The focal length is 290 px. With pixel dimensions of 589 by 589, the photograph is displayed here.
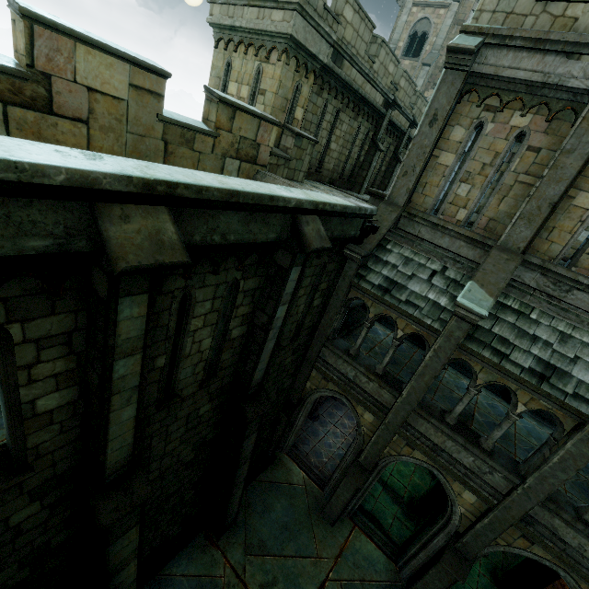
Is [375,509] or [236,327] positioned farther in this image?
[375,509]

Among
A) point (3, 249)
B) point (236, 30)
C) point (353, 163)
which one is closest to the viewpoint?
point (3, 249)

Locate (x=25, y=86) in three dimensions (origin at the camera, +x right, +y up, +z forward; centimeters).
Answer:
(-423, 326, 463)

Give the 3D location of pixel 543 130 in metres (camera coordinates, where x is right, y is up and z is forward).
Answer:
(5.74, 3.78, 6.79)

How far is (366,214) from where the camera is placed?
7578mm

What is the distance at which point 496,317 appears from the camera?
7.32 metres

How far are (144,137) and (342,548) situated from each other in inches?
531

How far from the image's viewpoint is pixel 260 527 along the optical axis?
32.2 ft

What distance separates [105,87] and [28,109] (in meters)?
1.30

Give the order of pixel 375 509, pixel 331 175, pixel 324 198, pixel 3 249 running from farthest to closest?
pixel 331 175 → pixel 375 509 → pixel 324 198 → pixel 3 249

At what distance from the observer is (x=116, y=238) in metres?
2.75

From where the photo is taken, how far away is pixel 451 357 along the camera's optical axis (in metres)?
7.80

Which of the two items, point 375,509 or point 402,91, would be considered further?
point 402,91

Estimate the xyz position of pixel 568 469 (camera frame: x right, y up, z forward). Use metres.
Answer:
(5.96, -3.82, 6.41)

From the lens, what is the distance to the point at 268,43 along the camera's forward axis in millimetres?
9383

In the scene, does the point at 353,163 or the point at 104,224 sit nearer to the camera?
the point at 104,224

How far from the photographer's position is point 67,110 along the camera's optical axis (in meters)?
5.15

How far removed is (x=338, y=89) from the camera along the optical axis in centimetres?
1169

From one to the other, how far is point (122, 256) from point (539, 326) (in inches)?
340

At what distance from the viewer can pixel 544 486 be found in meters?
6.73

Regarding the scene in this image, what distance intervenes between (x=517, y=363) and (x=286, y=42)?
431 inches

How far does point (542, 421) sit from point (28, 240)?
15.7 meters

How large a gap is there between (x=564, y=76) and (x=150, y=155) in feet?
29.8
